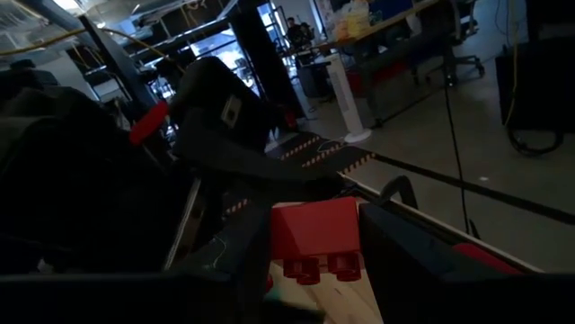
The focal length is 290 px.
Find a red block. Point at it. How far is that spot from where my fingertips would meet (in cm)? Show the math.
Where the fingertips would meet: at (318, 213), depth ≈ 10.9 cm
Red block: at (314, 226), depth ≈ 9.9 cm
Forward = object depth - fingertip depth = 9.9 - 10.9 = -1.0 cm
Right of the fingertips ≈ -0.2 cm
Down from the fingertips ≈ 0.3 cm
Distance = √(forward² + right² + down²) = √((-1.0)² + (-0.2)² + 0.3²) = 1.1 cm
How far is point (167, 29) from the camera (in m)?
4.649
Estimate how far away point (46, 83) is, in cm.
17.1
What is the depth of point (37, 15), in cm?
394.1
